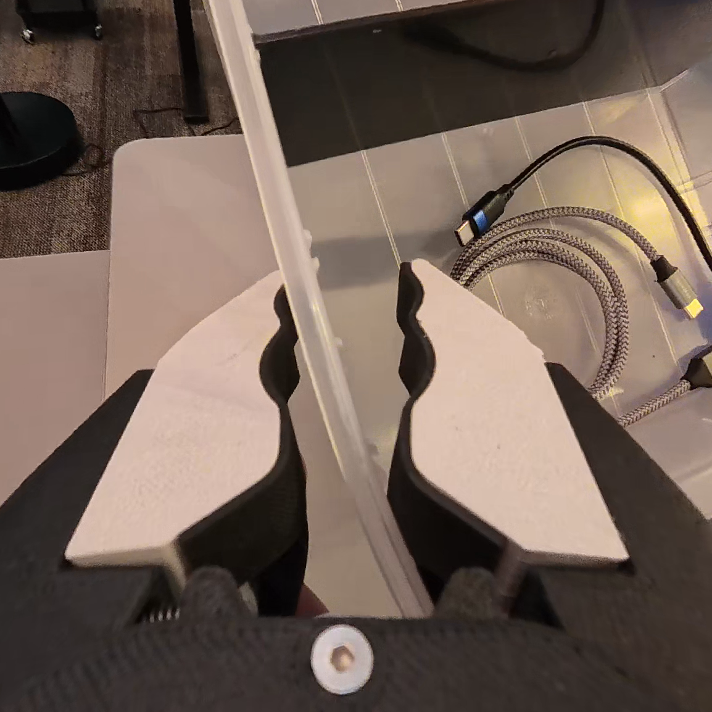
Query: Tell me: the spot at x=249, y=598 or the spot at x=197, y=495, which is nearer the camera?
Result: The spot at x=197, y=495 is closer.
Query: Tell me: the spot at x=7, y=479 or the spot at x=406, y=437, which is nearer the camera?
Result: The spot at x=406, y=437 is closer.
Query: How far is the spot at x=406, y=437 from the spot at x=7, y=479?
Result: Straight line: 41.2 cm.
